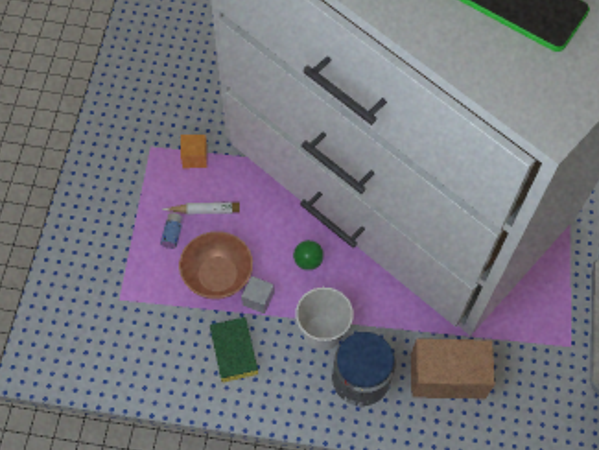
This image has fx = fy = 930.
In this picture, how far from the camera is the bowl located at (216, 264)?
[A] 0.73 m [B] 1.46 m
[B] 1.46 m
depth check: the point at (459, 297) vs the point at (522, 179), which is farther
[A] the point at (522, 179) [B] the point at (459, 297)
[B] the point at (459, 297)
Which one is deeper in the image, the point at (301, 56) or the point at (129, 106)?
[A] the point at (301, 56) [B] the point at (129, 106)
[B] the point at (129, 106)
How far apart, point to point, are the point at (448, 356) and the point at (387, 192)?
[A] 0.26 m [B] 0.55 m [C] 0.38 m
[A] 0.26 m
How far is the point at (352, 205) away from the bowl located at (216, 264)?
[A] 0.15 m [B] 0.05 m [C] 0.24 m [D] 0.09 m
[C] 0.24 m
The point at (352, 205) is how far from the camera?
[A] 0.13 m [B] 0.28 m [C] 1.36 m [D] 0.62 m
[C] 1.36 m
The point at (387, 192): more than 2 m from the lens or not?
[A] Yes [B] No
[B] No
distance from camera to the point at (448, 356)?
[A] 0.66 m [B] 1.32 m
[B] 1.32 m
